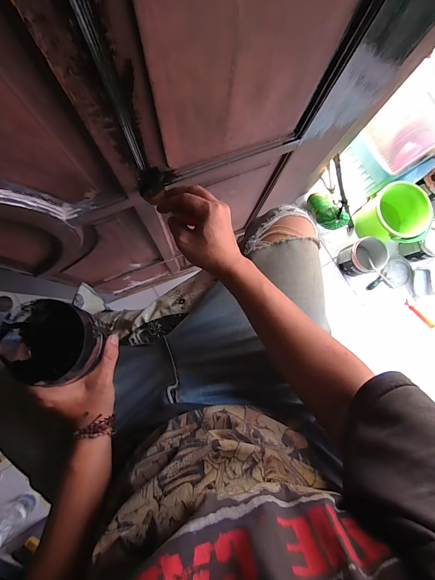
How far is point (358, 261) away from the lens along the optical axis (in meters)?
1.48

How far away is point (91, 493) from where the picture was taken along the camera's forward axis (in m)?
0.33

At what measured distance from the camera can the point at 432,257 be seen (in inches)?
59.07

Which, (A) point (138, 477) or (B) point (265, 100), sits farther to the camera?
(B) point (265, 100)

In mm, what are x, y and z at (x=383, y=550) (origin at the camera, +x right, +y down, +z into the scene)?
(101, 159, 179)

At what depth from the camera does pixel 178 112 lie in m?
0.34

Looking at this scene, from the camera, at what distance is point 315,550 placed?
18.5 centimetres

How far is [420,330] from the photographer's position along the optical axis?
162.1 centimetres

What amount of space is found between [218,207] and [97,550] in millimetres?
351

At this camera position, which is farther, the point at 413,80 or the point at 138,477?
the point at 413,80

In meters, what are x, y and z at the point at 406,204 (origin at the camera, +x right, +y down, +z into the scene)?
(0.978, -0.441, 1.508)

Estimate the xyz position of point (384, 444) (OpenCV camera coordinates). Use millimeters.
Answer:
(132, 121, 230)

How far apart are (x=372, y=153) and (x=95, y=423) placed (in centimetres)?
166.7

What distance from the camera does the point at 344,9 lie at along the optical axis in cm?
29.0

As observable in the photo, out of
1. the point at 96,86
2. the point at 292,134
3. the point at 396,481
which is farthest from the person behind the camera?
the point at 292,134

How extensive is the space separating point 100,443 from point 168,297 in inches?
10.25

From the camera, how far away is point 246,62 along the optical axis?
0.979 feet

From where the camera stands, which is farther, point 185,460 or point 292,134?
point 292,134

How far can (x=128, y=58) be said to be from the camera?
25.6 cm

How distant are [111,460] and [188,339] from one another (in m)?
0.18

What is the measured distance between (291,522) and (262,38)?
15.99 inches

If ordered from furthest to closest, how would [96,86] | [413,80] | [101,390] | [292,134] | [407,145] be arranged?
1. [407,145]
2. [413,80]
3. [292,134]
4. [101,390]
5. [96,86]

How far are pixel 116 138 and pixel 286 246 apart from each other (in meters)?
0.28
